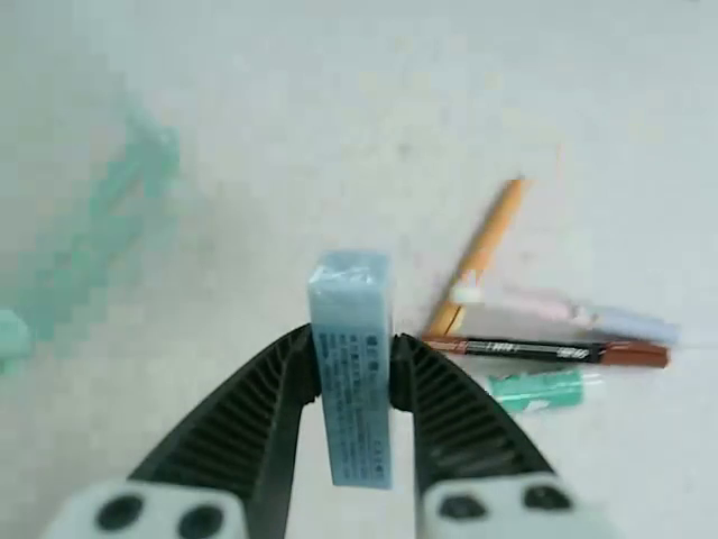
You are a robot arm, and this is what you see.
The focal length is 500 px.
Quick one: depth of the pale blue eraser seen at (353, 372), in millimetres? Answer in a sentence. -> The depth of the pale blue eraser seen at (353, 372) is 128 mm.
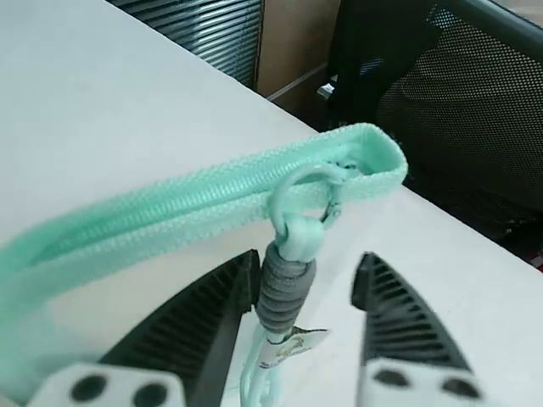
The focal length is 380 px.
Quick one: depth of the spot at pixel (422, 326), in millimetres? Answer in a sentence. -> The depth of the spot at pixel (422, 326) is 95 mm.
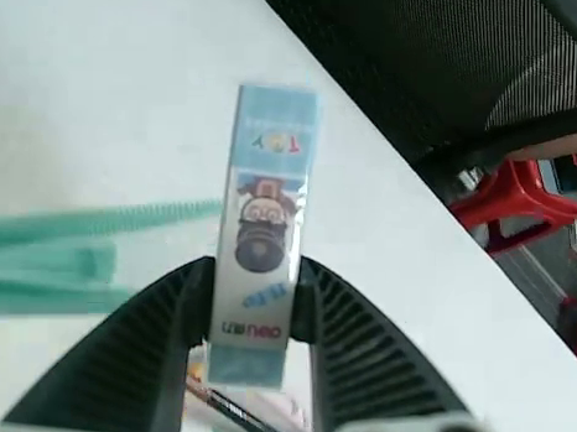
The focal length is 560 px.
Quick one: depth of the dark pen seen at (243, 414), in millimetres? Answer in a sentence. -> The depth of the dark pen seen at (243, 414) is 348 mm.
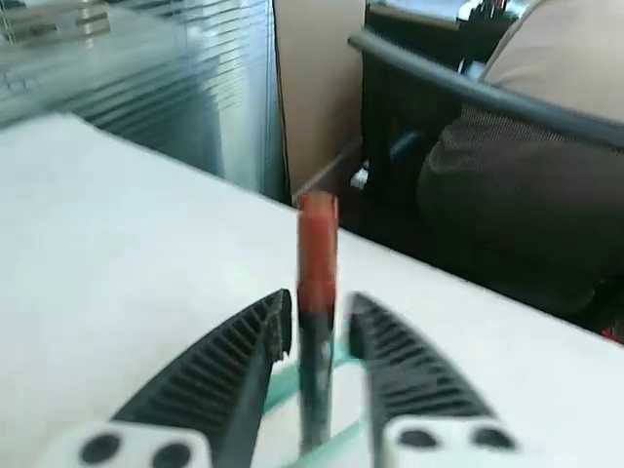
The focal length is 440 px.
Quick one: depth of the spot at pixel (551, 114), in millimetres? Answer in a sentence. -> The depth of the spot at pixel (551, 114) is 423 mm.
